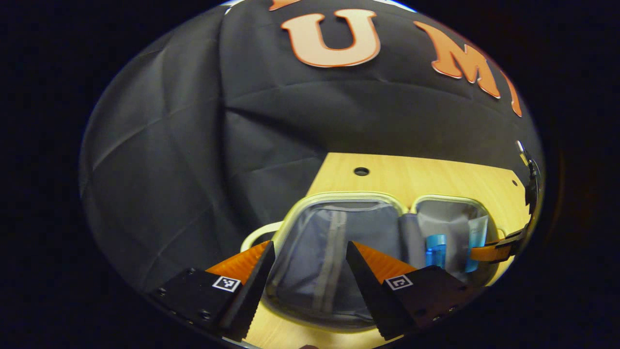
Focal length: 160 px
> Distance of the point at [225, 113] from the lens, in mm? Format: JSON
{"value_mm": 545}
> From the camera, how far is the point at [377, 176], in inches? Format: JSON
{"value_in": 18.9}
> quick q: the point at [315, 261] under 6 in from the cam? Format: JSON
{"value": false}
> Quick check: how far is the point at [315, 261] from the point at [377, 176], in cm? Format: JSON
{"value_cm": 37.5}
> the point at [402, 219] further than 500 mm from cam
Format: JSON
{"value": false}
